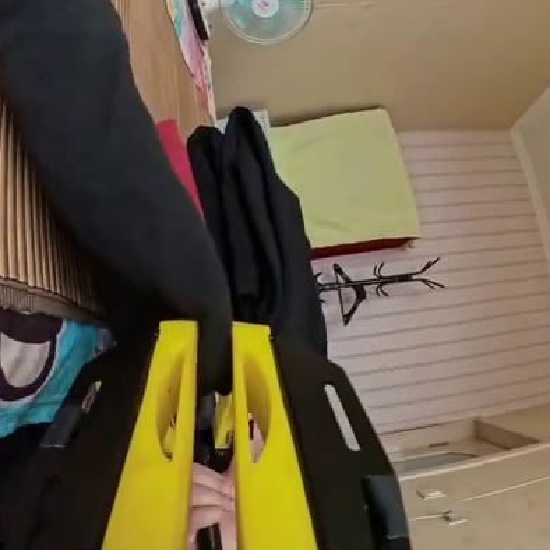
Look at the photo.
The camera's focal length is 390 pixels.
- Estimate the true distance between pixel (526, 144) and pixel (346, 214). Use a full sentence.
- As the crow flies, pixel (526, 144) to pixel (346, 214) is 6.0 ft.
- Distance between pixel (299, 55) and pixel (355, 119) please
Use a full sentence.
- A string stretched from pixel (299, 55) to pixel (355, 119) would measure 2.3 ft.
- Pixel (362, 87) and pixel (526, 144): which is further from the camera? Use a full sentence.
- Measured from the camera, the farther of pixel (362, 87) and pixel (526, 144) is pixel (526, 144).
- Relative to the camera, is pixel (392, 271) nearer than pixel (299, 55)?
- no
